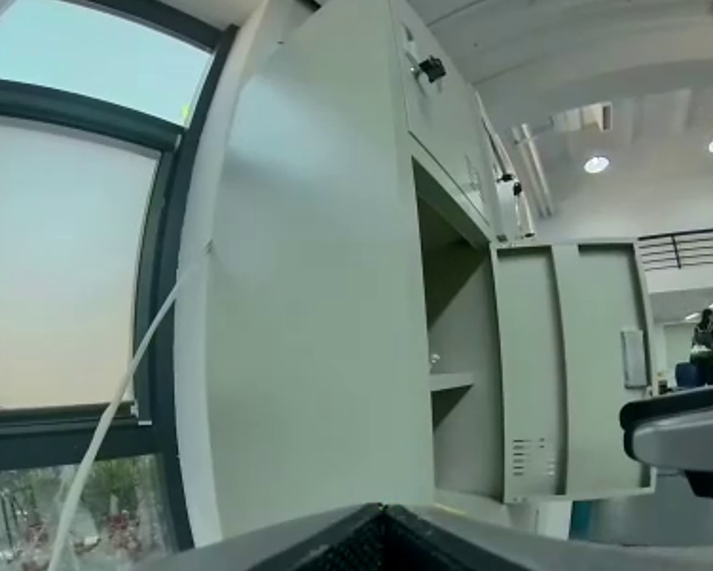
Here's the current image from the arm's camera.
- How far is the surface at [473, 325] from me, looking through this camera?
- Approximately 44.7 cm.
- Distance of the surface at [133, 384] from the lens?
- Approximately 58.2 cm.
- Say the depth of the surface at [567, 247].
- Approximately 39.7 cm.
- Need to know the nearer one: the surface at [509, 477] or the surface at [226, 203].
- The surface at [509, 477].
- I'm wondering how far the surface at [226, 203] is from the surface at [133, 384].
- Approximately 48.8 cm.
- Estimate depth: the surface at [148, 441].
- Approximately 53.1 cm.
